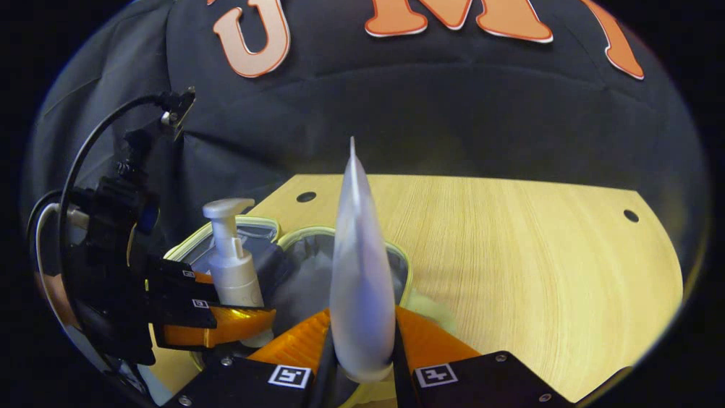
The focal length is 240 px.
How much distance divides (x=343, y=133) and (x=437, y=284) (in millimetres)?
432

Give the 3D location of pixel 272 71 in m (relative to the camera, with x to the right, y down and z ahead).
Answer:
(-0.218, -0.368, 0.448)

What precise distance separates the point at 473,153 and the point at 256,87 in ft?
1.863

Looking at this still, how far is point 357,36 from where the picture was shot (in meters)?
0.345

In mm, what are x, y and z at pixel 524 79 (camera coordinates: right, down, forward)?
(305, -265, 293)

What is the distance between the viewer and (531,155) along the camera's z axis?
0.407 meters

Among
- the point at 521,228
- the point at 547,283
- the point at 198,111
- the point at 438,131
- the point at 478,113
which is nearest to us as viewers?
the point at 547,283

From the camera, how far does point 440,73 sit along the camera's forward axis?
0.358 metres

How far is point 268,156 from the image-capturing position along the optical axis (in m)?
0.682

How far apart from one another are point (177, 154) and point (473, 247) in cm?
92.9

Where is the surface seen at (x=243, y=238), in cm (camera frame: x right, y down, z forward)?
(-23.5, 7.7, 41.2)

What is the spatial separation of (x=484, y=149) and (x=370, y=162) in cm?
28.5

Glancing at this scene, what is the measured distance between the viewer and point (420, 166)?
0.547 metres

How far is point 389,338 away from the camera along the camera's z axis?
0.296 feet

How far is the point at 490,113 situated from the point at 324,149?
41.9cm

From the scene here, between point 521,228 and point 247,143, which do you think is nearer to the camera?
point 521,228

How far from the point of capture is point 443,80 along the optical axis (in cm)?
36.7

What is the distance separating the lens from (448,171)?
20.83 inches

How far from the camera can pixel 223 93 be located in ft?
1.708

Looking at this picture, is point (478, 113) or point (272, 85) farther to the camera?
point (272, 85)

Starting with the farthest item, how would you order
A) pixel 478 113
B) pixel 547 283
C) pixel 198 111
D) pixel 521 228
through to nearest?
pixel 198 111 > pixel 478 113 > pixel 521 228 > pixel 547 283

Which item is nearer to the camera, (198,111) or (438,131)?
(438,131)

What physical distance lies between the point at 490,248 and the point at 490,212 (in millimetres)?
108
